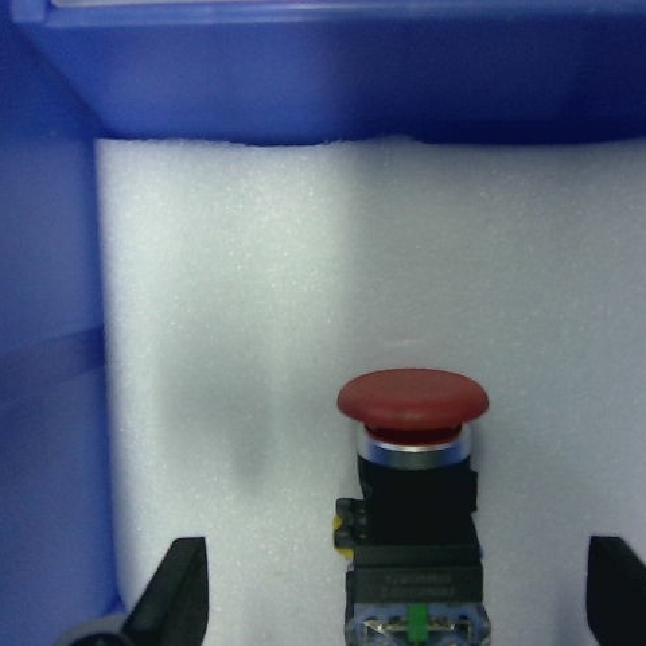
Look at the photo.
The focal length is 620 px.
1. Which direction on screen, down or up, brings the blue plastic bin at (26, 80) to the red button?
down
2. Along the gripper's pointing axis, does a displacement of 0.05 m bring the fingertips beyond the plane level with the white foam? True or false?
true
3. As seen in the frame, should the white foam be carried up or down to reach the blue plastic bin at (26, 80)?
up
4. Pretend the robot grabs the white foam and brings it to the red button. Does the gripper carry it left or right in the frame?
right
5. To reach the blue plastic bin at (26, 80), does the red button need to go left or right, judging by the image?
left
